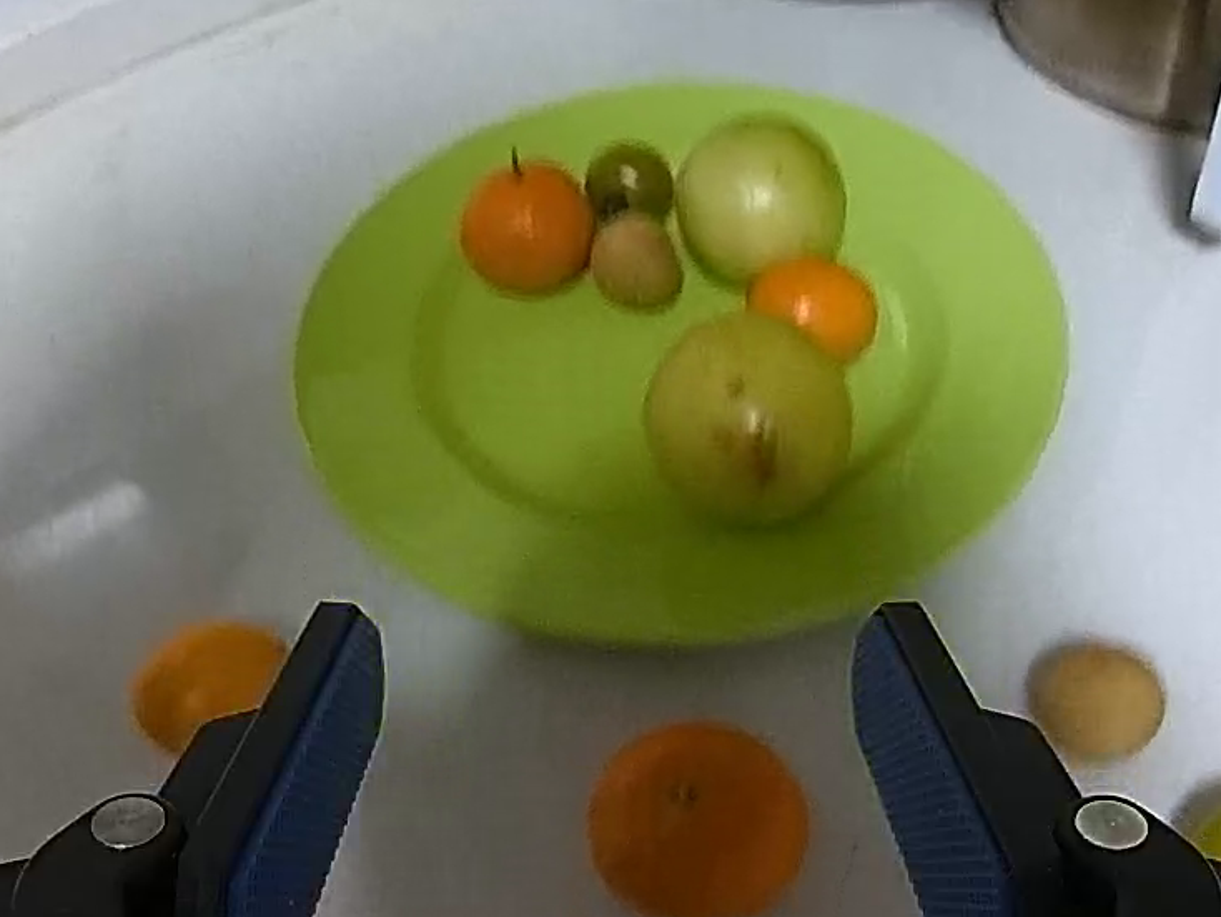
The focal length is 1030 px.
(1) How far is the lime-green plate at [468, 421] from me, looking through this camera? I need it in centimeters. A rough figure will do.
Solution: 28cm.
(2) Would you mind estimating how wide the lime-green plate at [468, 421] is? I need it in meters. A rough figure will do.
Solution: 0.21m.
